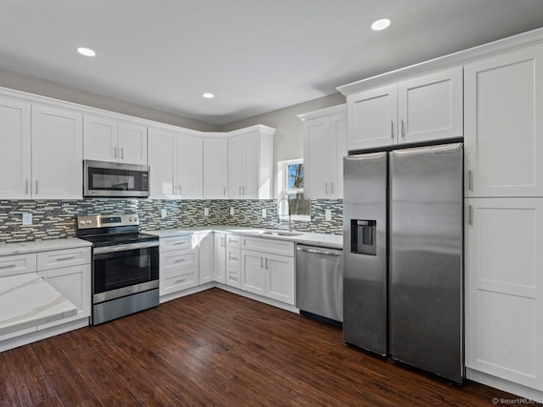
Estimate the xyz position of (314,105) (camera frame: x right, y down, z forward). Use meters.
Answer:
(0.58, -1.34, 3.94)

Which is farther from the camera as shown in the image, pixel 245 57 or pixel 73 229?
pixel 73 229

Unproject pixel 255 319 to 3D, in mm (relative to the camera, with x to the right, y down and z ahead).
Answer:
(-189, 1338, 3314)

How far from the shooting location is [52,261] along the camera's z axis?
2.83 m

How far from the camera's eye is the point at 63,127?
3.13 metres

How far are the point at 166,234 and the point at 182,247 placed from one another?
0.30 metres

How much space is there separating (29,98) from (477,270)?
14.2 feet

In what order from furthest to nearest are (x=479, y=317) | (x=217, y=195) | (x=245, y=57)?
1. (x=217, y=195)
2. (x=245, y=57)
3. (x=479, y=317)

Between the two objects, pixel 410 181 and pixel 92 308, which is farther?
pixel 92 308

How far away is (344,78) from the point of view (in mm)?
3261

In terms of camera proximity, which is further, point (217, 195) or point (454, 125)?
point (217, 195)

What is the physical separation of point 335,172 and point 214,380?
92.9 inches

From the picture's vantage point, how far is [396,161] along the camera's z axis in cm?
241

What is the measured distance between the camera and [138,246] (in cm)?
347

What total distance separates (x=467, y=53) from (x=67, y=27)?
307cm

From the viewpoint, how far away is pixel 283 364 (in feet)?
7.96

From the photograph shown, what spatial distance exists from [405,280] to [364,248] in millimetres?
441

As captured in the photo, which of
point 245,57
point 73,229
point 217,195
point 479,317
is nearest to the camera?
point 479,317

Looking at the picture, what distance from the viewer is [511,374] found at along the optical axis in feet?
6.69

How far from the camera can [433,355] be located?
7.36 ft

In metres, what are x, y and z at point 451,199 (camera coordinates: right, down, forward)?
(1.34, -0.03, 2.16)

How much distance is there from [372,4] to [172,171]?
318 cm

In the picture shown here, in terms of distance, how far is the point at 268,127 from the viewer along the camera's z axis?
4340 mm
